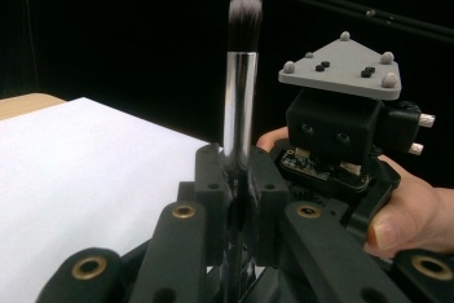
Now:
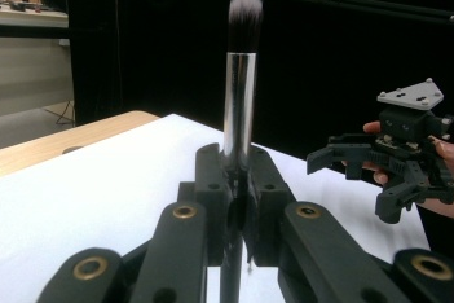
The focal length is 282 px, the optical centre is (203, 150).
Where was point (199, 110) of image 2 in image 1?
[128, 96]
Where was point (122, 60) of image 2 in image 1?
[35, 35]
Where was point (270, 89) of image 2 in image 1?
[203, 76]
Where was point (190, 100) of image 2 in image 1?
[118, 85]
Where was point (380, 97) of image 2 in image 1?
[309, 77]
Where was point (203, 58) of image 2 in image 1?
[131, 39]
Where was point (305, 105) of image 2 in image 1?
hidden
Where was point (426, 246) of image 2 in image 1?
hidden
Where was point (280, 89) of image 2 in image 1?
[212, 76]
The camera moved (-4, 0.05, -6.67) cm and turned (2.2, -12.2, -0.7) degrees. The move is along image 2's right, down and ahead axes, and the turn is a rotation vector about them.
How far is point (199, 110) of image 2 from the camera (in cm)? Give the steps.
Match in image 1: (128, 96)
Lens distortion: small
Corrected for the turn = (128, 96) rotated by (-2.2, 12.2, 0.7) degrees = (191, 108)
Shift in x = 191 − 199 = -8 px, too small to triangulate
Estimated depth ≈ 135.8 cm
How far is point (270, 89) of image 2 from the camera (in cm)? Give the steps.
Match in image 1: (203, 76)
Lens distortion: small
Corrected for the turn = (203, 76) rotated by (-2.2, 12.2, 0.7) degrees = (265, 86)
Shift in x = 265 − 270 = -5 px, too small to triangulate
Estimated depth ≈ 113.8 cm
